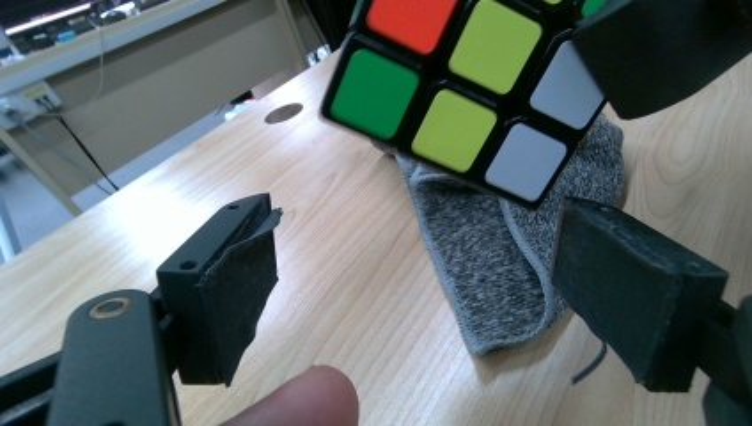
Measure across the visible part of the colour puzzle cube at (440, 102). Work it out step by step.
Real size ≈ 6.3 cm
Opposite edges: (323, 102), (602, 102)
Size in the image = 602 - 323 = 279 px
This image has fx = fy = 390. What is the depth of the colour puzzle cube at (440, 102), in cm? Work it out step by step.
Depth = focal length · real size / size in the image = 390 · 6.3 / 279 = 8.8 cm
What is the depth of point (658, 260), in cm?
6.7
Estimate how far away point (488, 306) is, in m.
0.186
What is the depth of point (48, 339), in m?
0.260
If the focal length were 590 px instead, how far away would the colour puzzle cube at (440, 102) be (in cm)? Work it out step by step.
Depth = focal length · real size / size in the image = 590 · 6.3 / 279 = 13.3 cm
